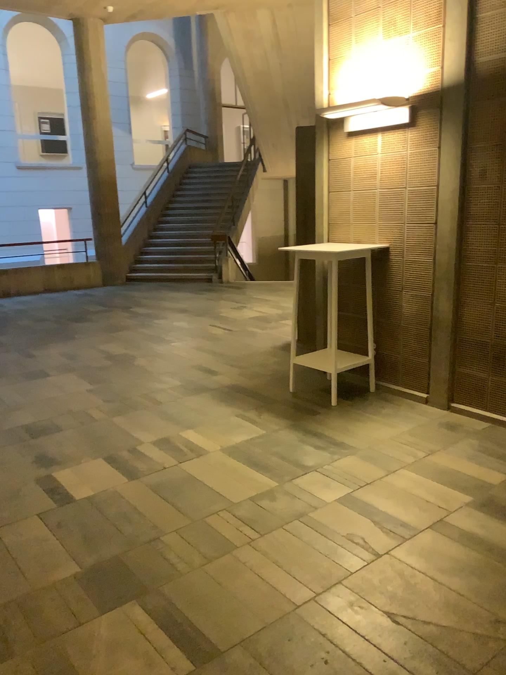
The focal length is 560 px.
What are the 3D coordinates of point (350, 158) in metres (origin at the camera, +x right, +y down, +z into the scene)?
(0.78, -1.36, 4.43)

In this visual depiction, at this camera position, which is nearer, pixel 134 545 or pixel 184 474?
pixel 134 545

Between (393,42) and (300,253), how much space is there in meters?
1.60

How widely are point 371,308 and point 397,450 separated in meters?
1.40

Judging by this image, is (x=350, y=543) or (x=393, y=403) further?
(x=393, y=403)

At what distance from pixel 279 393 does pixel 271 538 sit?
2010mm

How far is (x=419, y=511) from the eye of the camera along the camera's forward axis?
108 inches

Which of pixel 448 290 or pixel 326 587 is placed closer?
pixel 326 587

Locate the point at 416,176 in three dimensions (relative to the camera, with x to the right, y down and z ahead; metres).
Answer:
(1.17, -1.09, 3.98)

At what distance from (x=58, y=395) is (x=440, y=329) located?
3.03m

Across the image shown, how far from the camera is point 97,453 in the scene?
3.52 m

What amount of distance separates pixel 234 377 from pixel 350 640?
3.08m

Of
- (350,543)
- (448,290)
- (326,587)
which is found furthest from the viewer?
(448,290)

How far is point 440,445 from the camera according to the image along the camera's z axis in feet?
11.4

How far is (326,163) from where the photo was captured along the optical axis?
4.62m

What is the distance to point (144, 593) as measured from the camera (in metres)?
2.23

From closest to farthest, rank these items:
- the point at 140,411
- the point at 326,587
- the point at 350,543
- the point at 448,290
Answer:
the point at 326,587
the point at 350,543
the point at 448,290
the point at 140,411

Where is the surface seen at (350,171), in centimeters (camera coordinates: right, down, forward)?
(78, -126, 445)

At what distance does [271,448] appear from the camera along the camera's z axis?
3.53m

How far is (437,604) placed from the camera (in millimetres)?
2127

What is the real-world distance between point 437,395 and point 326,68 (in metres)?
2.78

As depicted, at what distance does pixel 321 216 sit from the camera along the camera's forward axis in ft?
15.8

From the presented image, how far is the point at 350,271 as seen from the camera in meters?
4.49
